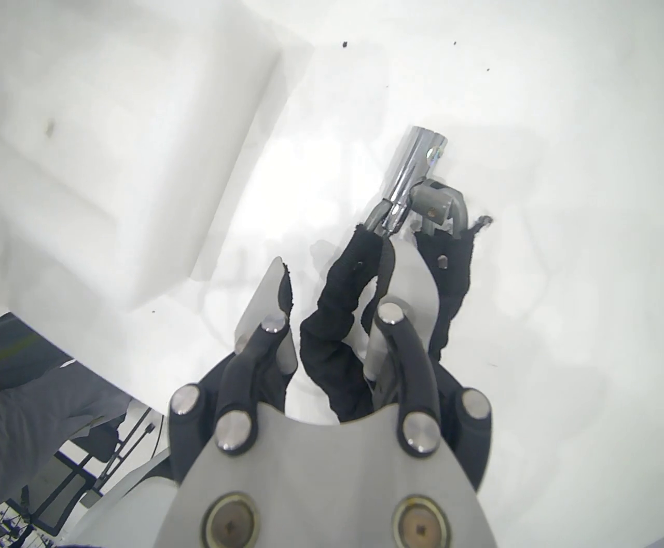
How far away does the spot at 130,12 sit from the point where this was shot in centimetres? Round it. Maybe 12cm.
I'm wondering how far the spot at 130,12 is from the spot at 179,163. Report lengths in centimetres. Round it. ~10cm
What distance is the spot at 520,22 from the camera at in centimetres? Round it. 10cm.
distance camera the spot at 261,139
Report lengths in centimetres. Round it. It's 14cm away.
What distance is the spot at 474,302 from the camera at in centimetres? Round it. I'd say 15cm.
is the camera less than 6cm away from the spot at 514,248
Reply YES or NO. NO
What's the distance between the spot at 514,248 and the spot at 520,22 in centimetres? Round it. Looks like 11cm.
